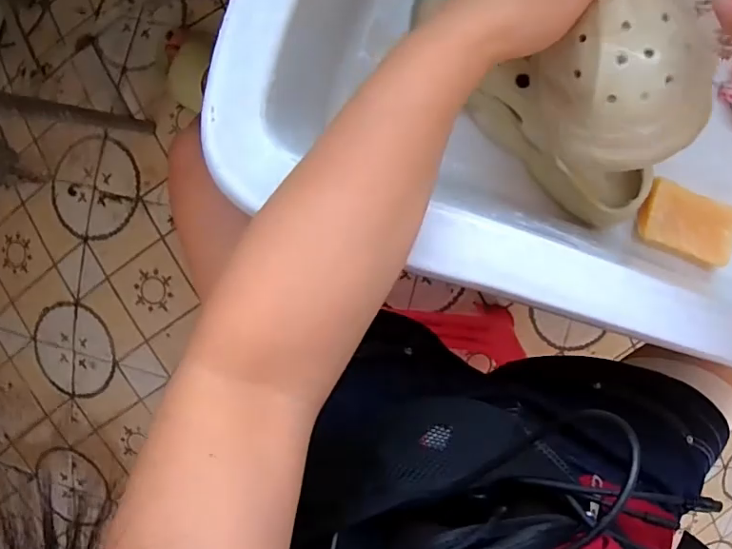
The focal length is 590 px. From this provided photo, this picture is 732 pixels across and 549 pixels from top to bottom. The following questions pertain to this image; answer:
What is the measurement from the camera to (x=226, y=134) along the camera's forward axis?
303 mm

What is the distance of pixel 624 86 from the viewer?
28.8cm

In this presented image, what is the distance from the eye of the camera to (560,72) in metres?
0.325

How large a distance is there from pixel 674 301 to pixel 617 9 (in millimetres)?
184

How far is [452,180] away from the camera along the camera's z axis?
1.660ft

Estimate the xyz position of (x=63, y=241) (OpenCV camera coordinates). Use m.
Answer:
(-0.564, -0.059, 0.970)

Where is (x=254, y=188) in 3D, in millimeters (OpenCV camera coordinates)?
(-60, -45, 302)

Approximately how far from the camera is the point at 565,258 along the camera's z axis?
32.0cm

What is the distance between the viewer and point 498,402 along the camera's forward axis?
1.531ft

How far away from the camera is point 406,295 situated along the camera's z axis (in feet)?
3.306

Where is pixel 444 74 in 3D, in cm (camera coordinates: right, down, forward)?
(3.4, -9.4, 26.2)

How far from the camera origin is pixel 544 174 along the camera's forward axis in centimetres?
44.1

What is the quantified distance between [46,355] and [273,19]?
953 millimetres

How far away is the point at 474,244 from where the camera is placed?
31.8cm
